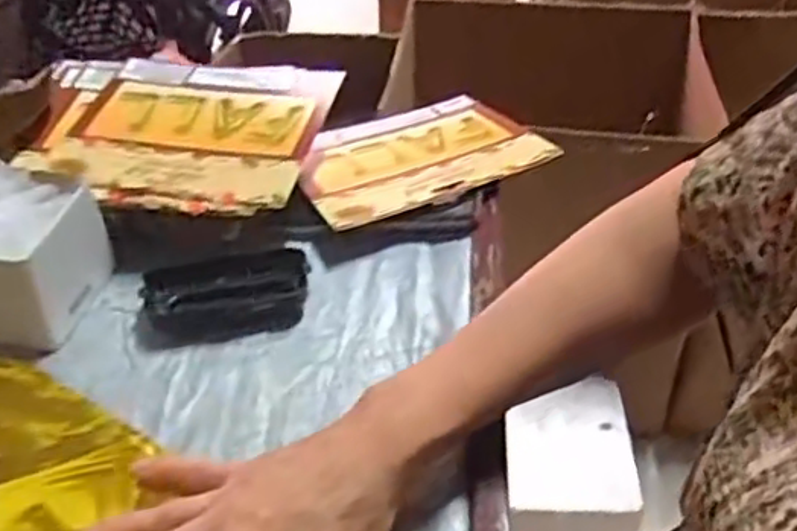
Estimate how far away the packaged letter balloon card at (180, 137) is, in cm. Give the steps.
Edge pixels: (14, 158), (301, 171)
True size: about 22.0 cm
Size in the image = sqrt((301 - 14)^2 + (171 - 158)^2) = 287 px
Focal length: about 870 px
Depth = focal length * true size / size in the image = 870 * 22.0 / 287 = 66.7 cm
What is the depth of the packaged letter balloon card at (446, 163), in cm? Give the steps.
Edge pixels: (309, 202), (541, 136)
True size: about 19.8 cm
Size in the image = sqrt((541 - 309)^2 + (202 - 136)^2) = 241 px
Depth = focal length * true size / size in the image = 870 * 19.8 / 241 = 71.5 cm
